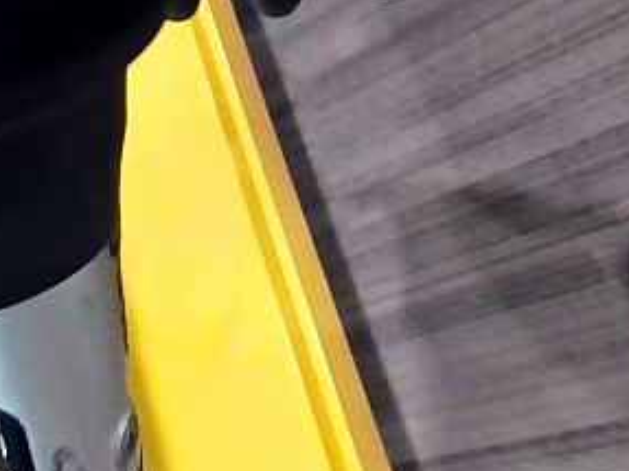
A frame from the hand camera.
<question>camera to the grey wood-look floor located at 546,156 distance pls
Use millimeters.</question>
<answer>about 621 millimeters</answer>
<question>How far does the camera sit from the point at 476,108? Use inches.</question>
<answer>about 25.2 inches</answer>
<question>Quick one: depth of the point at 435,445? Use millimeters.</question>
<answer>about 648 millimeters</answer>
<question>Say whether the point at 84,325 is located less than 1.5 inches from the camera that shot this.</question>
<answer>no</answer>
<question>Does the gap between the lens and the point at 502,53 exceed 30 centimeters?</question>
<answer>yes</answer>
